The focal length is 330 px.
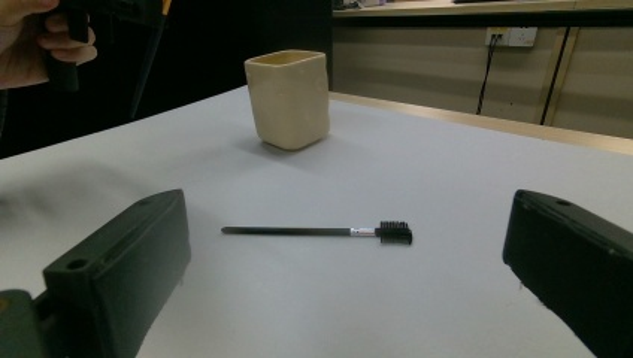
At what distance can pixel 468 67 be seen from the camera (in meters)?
1.40

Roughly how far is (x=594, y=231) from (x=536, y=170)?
12.63 inches

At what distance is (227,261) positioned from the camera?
0.26 meters

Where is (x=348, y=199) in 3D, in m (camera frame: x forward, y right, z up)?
(0.318, 0.032, -0.020)

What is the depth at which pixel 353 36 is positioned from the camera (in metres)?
1.67

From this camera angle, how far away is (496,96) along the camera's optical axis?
138.0 cm

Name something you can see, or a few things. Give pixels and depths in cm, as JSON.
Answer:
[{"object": "thin black brush", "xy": [318, 230], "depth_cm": 27.9}]

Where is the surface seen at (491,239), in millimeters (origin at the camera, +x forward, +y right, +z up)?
(252, 137, -48)

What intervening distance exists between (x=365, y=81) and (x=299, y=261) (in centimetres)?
162.4

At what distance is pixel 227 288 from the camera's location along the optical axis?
0.23 metres

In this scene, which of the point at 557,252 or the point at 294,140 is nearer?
the point at 557,252

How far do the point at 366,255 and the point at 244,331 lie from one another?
103 millimetres

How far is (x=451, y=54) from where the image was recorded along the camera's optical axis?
4.627 ft

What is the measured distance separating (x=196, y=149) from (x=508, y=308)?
15.80 inches

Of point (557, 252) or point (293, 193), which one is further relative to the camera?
point (293, 193)

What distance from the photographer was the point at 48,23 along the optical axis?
11.39 inches

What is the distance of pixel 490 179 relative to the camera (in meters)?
0.32
